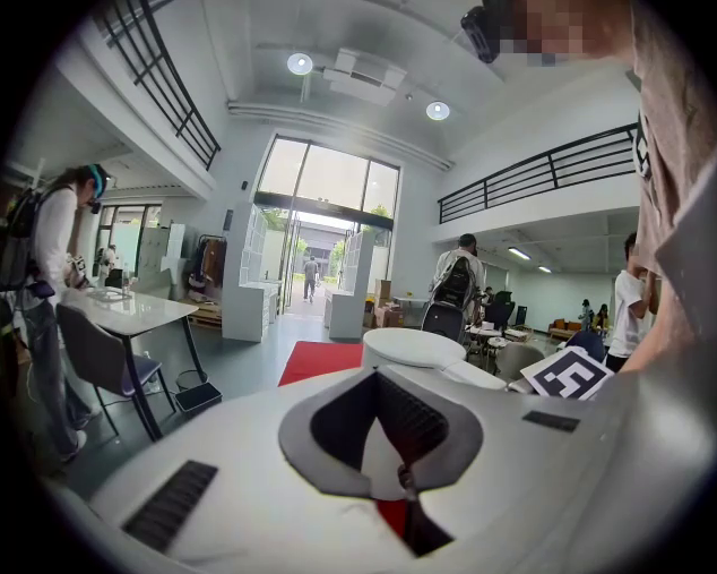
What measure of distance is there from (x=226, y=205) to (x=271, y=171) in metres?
1.208

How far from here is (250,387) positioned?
1073mm

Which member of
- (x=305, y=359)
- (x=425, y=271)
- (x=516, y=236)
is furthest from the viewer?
(x=425, y=271)

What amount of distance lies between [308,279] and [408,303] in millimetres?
2199

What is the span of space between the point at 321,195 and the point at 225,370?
3.468 m

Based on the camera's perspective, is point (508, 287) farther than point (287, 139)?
Yes

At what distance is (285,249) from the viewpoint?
3.270 metres

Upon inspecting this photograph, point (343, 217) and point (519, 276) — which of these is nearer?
point (343, 217)

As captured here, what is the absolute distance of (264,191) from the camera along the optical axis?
3022 mm

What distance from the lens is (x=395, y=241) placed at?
364.5cm

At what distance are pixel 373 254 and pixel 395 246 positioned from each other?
0.511 m

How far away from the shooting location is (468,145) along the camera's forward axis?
288.3 centimetres

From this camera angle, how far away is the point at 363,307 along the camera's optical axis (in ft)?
8.464

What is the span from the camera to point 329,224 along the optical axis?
354.1cm

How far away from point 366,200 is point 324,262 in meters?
1.688

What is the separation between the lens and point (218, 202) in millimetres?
2513

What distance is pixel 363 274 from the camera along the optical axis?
2.569 metres

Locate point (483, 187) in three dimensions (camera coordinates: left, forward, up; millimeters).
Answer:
(-2501, 2650, 2016)

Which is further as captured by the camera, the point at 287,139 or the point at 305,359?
the point at 287,139

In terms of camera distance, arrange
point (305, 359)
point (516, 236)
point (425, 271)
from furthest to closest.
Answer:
1. point (425, 271)
2. point (516, 236)
3. point (305, 359)

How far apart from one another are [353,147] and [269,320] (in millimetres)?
3996

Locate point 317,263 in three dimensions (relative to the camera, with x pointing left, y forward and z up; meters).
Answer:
(0.882, 3.578, 0.507)

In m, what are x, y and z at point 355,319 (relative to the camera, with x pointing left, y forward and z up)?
(0.043, 2.555, -0.498)
